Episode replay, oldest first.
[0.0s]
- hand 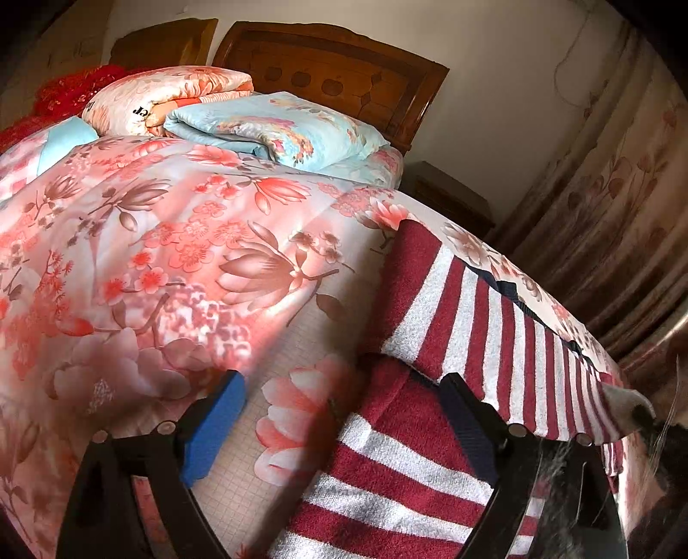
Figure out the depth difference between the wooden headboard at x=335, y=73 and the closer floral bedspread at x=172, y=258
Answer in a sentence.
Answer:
The depth of the wooden headboard at x=335, y=73 exceeds that of the floral bedspread at x=172, y=258 by 93.8 cm.
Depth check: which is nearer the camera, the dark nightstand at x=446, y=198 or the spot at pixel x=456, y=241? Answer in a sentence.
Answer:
Of the dark nightstand at x=446, y=198 and the spot at pixel x=456, y=241, nearest the camera position is the spot at pixel x=456, y=241.
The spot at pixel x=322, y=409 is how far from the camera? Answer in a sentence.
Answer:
Measured from the camera, the spot at pixel x=322, y=409 is 12.1 cm away.
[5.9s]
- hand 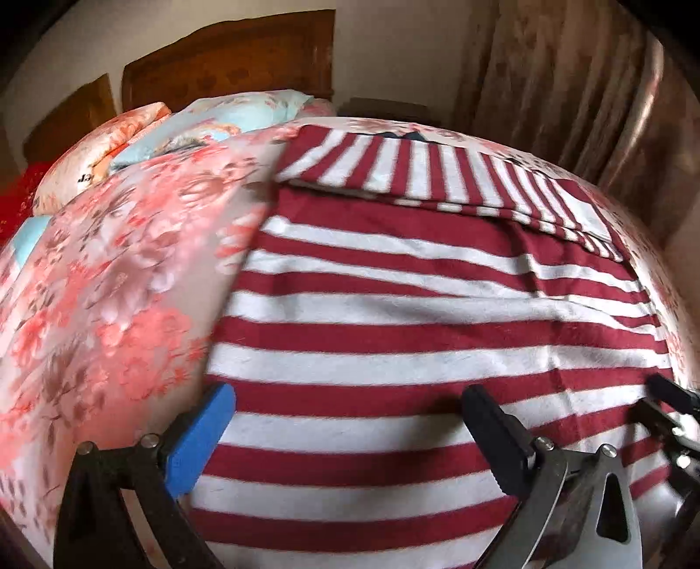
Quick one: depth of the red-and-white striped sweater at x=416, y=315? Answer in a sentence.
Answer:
The scene depth at the red-and-white striped sweater at x=416, y=315 is 13.5 cm.
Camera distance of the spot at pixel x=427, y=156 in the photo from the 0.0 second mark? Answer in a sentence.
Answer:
The spot at pixel x=427, y=156 in the photo from the 0.0 second mark sits 134.1 cm from the camera.
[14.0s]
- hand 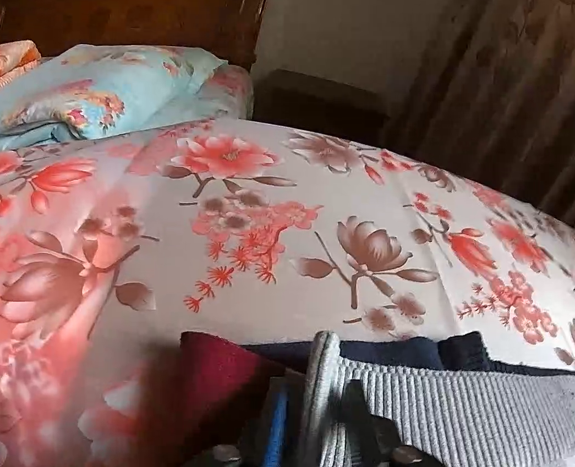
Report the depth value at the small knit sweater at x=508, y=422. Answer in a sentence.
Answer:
The camera is separated from the small knit sweater at x=508, y=422 by 10.8 cm.
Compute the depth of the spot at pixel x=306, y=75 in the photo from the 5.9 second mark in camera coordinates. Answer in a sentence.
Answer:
The spot at pixel x=306, y=75 in the photo from the 5.9 second mark has a depth from the camera of 105.7 cm.
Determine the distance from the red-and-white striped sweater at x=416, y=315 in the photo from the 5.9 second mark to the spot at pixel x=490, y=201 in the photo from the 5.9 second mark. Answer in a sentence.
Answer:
The Euclidean distance from the red-and-white striped sweater at x=416, y=315 in the photo from the 5.9 second mark to the spot at pixel x=490, y=201 in the photo from the 5.9 second mark measures 13.0 cm.
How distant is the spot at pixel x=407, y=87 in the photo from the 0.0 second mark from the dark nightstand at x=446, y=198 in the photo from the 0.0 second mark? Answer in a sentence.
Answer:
The spot at pixel x=407, y=87 in the photo from the 0.0 second mark lies at a distance from the dark nightstand at x=446, y=198 in the photo from the 0.0 second mark of about 65.5 cm.
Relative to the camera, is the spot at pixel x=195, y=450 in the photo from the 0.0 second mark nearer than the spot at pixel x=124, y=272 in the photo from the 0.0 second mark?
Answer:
yes
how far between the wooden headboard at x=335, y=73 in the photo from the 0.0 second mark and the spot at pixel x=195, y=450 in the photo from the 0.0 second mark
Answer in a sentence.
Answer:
In the real scene, the wooden headboard at x=335, y=73 in the photo from the 0.0 second mark and the spot at pixel x=195, y=450 in the photo from the 0.0 second mark are separated by 164.1 cm, point to point.
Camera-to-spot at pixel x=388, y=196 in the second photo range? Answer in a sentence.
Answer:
Seen from the camera, the spot at pixel x=388, y=196 in the second photo lies at a depth of 18.8 cm.
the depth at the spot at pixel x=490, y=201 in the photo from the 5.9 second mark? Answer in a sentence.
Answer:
The camera is separated from the spot at pixel x=490, y=201 in the photo from the 5.9 second mark by 18.6 cm.
